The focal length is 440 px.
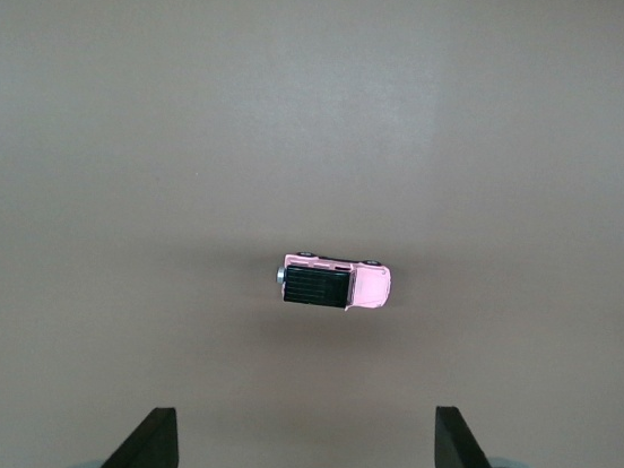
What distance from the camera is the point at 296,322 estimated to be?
545 millimetres

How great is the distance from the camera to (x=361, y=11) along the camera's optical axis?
0.487m

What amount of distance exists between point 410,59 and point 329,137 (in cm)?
12.5

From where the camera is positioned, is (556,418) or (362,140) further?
(556,418)

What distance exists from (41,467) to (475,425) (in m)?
0.583

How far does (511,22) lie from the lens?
18.84 inches

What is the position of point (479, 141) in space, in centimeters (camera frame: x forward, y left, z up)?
(49.9, -19.4, 10.6)

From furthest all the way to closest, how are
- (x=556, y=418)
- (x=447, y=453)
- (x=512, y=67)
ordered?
1. (x=556, y=418)
2. (x=512, y=67)
3. (x=447, y=453)

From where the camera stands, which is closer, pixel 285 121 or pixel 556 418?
pixel 285 121

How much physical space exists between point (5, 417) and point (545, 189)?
745mm

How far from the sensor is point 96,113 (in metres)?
0.521

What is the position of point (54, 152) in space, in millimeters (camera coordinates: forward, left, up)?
(530, 301, 96)

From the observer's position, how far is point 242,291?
1.781ft

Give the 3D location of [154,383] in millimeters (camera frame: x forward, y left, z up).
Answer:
(567, 203, -194)

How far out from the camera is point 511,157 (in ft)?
1.640

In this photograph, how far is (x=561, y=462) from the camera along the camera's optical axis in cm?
55.1

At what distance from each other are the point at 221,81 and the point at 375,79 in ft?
0.575

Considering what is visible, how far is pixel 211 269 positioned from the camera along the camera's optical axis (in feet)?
1.774

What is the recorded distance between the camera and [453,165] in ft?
1.658

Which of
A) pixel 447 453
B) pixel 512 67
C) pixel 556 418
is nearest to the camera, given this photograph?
pixel 447 453

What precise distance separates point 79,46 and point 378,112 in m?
0.344

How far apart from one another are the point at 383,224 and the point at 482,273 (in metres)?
0.135

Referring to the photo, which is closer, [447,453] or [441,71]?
[447,453]
